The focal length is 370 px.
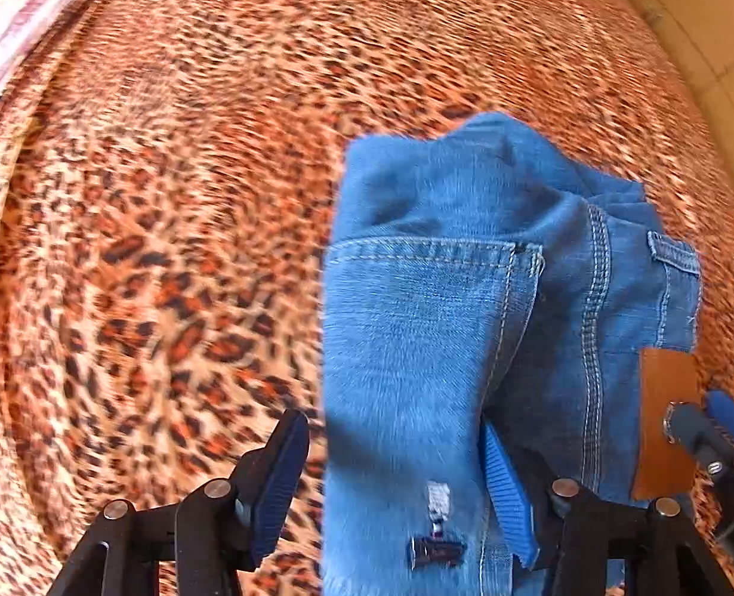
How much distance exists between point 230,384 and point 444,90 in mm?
301

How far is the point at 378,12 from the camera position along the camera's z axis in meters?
0.321

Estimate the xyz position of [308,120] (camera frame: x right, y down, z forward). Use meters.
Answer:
(-0.048, -0.144, 0.271)

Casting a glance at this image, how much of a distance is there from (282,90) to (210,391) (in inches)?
9.67

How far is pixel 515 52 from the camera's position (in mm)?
337

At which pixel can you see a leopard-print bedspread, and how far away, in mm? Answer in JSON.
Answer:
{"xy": [140, 287], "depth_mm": 219}

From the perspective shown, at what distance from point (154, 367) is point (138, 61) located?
315mm

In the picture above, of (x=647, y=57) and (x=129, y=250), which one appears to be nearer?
(x=129, y=250)

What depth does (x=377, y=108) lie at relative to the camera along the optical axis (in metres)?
0.283

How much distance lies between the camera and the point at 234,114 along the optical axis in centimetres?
26.4

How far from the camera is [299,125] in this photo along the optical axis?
268 millimetres

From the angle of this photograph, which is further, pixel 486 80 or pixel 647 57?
pixel 647 57

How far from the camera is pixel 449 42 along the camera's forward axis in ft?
1.061

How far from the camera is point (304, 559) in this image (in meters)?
0.189

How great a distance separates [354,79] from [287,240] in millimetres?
168

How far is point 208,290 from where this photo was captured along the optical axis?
0.225m

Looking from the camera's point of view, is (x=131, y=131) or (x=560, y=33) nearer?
(x=131, y=131)

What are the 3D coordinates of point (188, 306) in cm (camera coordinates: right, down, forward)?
(-11.7, 0.4, 22.1)
